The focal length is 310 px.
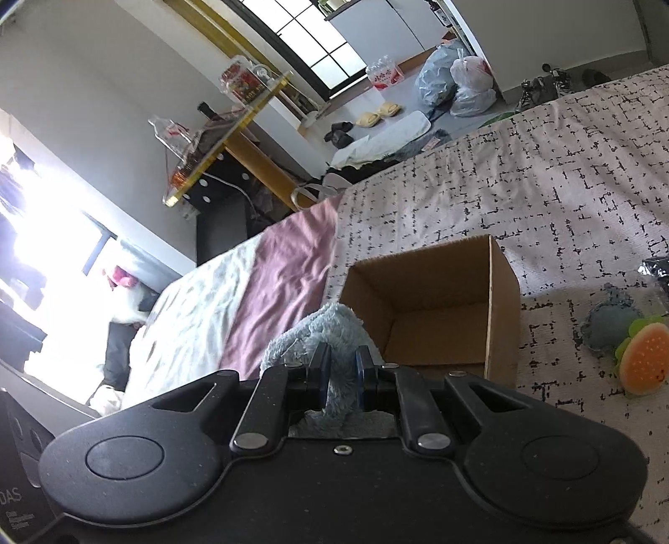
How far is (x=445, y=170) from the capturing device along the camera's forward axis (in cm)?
45.2

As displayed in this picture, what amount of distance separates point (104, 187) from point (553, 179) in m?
1.67

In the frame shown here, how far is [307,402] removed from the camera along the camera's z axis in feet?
0.29

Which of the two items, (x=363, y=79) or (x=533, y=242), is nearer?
(x=533, y=242)

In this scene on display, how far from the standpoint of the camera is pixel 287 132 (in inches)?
64.04

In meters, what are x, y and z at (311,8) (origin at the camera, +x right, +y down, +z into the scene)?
(-0.290, -2.432, 2.058)

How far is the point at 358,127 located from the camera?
6.457 feet

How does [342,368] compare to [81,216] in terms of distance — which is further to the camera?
[81,216]

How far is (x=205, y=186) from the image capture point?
4.075 ft

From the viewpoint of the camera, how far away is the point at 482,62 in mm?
1036

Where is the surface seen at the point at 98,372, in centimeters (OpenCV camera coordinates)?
(-193.2, 76.5, 181.1)

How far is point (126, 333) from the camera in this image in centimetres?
201.4

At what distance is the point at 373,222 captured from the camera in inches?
19.95

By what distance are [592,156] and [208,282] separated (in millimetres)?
945

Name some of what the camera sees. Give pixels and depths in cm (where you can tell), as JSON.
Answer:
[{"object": "yellow-edged shelf", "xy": [233, 133], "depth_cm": 62.7}, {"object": "windows", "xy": [317, 37]}, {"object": "mauve sheet", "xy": [289, 268], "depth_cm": 60.2}, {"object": "white wall", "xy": [104, 62]}]

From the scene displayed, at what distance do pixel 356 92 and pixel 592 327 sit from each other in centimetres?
285.9

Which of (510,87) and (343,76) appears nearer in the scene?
(510,87)

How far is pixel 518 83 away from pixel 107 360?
3.12 meters
